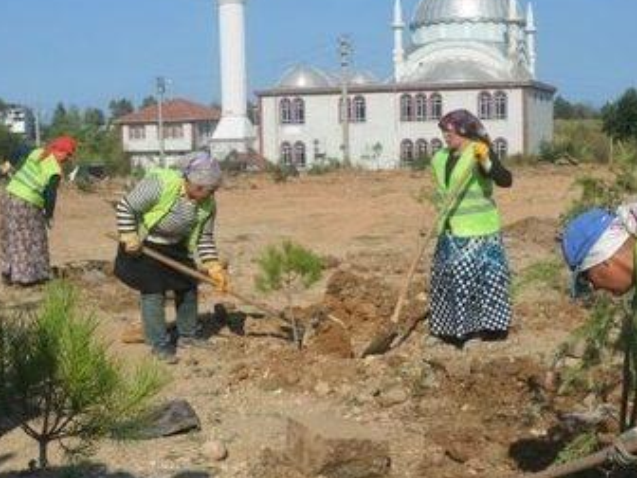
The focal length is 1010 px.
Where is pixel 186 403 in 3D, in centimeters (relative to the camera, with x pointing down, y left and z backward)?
(90, 72, -550)

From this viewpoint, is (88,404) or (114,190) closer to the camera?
(88,404)

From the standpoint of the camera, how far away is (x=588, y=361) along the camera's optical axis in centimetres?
413

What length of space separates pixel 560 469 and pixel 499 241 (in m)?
3.10

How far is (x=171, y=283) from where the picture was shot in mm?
6747

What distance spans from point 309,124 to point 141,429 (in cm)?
4865

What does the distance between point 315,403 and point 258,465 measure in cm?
113

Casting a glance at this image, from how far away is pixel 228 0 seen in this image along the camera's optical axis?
4264cm

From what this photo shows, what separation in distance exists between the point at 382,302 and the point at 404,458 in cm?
314

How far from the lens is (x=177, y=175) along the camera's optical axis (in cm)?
657

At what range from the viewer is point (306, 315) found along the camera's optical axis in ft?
24.8

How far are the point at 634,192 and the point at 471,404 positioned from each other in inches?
56.4

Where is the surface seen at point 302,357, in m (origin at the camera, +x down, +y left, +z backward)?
(0.77, 0.10, -6.50)

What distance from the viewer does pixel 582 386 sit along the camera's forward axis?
5.35 metres

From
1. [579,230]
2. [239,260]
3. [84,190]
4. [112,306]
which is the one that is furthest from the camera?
[84,190]

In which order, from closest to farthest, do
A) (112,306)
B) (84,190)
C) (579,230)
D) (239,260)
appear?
(579,230) → (112,306) → (239,260) → (84,190)

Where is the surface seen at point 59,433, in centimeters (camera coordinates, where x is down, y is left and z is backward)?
(61, 81, -317)

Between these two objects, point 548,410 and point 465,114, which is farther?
point 465,114

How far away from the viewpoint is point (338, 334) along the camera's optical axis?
681 cm

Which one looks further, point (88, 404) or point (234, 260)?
point (234, 260)

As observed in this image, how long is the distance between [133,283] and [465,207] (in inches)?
88.0

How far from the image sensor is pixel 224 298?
29.6ft

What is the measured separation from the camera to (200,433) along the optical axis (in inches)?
211
